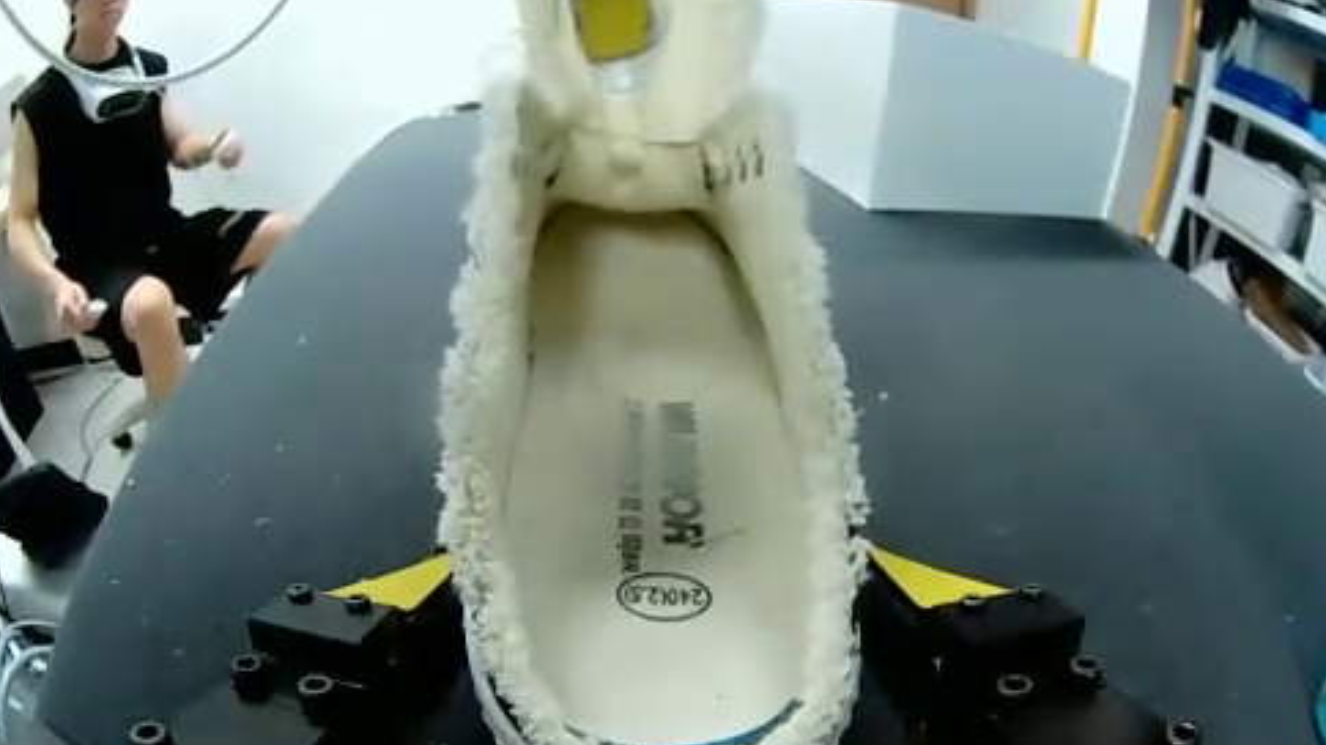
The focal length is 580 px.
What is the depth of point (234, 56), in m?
1.07
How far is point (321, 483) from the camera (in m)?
0.15
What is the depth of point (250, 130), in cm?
120.4
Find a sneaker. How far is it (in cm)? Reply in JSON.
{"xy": [653, 486], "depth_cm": 12.3}
